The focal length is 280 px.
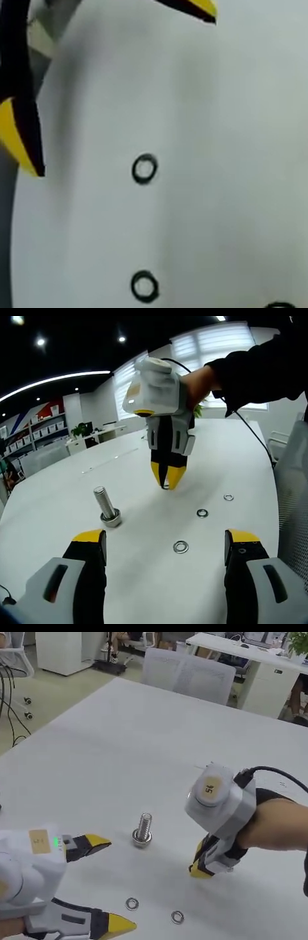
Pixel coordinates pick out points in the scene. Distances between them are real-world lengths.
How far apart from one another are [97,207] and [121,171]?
2.8cm

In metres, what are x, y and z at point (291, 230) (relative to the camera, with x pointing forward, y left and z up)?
(0.132, -0.071, -0.041)

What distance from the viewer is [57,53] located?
0.263m

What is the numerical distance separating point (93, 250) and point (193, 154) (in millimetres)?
88

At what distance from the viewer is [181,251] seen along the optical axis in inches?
5.94

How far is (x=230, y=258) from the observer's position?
0.457ft

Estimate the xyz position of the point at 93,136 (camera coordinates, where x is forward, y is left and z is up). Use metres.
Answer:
(0.203, 0.045, 0.013)

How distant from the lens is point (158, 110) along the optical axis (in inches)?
7.44

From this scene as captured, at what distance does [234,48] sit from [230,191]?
10.5 centimetres

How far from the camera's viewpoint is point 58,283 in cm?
17.6

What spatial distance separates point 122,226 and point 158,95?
0.293 feet

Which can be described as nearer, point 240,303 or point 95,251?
point 240,303

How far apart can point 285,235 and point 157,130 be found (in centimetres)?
10.2

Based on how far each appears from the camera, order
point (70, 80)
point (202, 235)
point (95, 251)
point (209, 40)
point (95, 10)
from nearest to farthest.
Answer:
point (202, 235)
point (95, 251)
point (209, 40)
point (70, 80)
point (95, 10)

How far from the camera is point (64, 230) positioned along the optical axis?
186 millimetres

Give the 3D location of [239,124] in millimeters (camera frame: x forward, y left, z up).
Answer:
(165, -51, 19)

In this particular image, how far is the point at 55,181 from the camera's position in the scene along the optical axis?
0.204 meters

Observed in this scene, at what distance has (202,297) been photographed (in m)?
0.138

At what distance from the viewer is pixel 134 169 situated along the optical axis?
0.179m

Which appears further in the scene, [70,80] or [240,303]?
[70,80]

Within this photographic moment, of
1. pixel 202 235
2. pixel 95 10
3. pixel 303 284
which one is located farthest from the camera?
pixel 95 10

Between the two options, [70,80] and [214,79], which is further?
[70,80]

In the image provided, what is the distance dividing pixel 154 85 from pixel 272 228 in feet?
0.412
